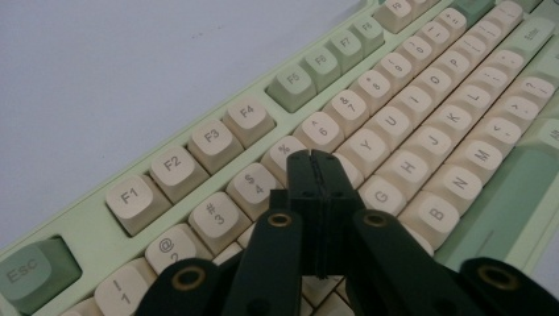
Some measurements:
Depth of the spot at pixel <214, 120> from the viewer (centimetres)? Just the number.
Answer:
12.0
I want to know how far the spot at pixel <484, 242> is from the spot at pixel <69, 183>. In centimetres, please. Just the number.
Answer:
19.4
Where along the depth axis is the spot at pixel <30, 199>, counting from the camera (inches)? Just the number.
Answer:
5.8
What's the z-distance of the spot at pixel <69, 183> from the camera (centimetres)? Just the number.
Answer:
15.1
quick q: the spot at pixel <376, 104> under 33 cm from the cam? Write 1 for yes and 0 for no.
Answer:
1
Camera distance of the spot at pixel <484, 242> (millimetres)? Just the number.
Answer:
105
